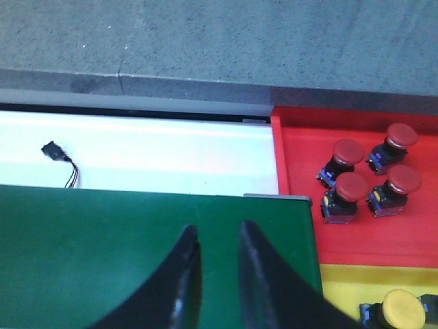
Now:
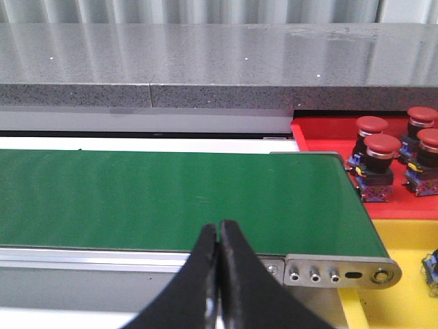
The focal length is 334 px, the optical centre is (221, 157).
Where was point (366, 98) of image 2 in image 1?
[350, 100]
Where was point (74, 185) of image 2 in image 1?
[58, 245]
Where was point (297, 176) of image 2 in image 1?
[268, 234]
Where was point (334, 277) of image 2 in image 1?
out of view
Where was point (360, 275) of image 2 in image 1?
out of view
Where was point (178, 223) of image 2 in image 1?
hidden
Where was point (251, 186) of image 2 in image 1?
[225, 249]
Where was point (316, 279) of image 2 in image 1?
out of view
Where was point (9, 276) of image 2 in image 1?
out of view
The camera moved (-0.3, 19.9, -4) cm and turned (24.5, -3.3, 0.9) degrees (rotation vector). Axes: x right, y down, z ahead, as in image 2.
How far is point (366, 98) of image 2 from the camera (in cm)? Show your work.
Match in image 1: (350, 100)
Lens distortion: small
Corrected for the turn = (350, 100) rotated by (-24.5, 3.3, -0.9) degrees = (376, 243)
Disparity in y = 243 - 98 = 145 px
Pixels from centre = 243 - 157 = 86 px
Depth = (focal length × move down - pixels from centre × move ahead) / disparity = (334 × 19.9 - 86 × (-4)) / 145 = (6646.6 - (-344)) / 145 = 6990.6 / 145 = 48.2 cm
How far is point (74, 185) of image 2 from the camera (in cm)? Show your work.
Match in image 1: (58, 245)
Lens distortion: small
Corrected for the turn = (58, 245) rotated by (-24.5, 3.3, -0.9) degrees = (48, 427)
Disparity in y = 427 - 185 = 242 px
Pixels from centre = 427 - 157 = 270 px
Depth = (focal length × move down - pixels from centre × move ahead) / disparity = (334 × 19.9 - 270 × (-4)) / 242 = (6646.6 - (-1080)) / 242 = 7726.6 / 242 = 31.9 cm
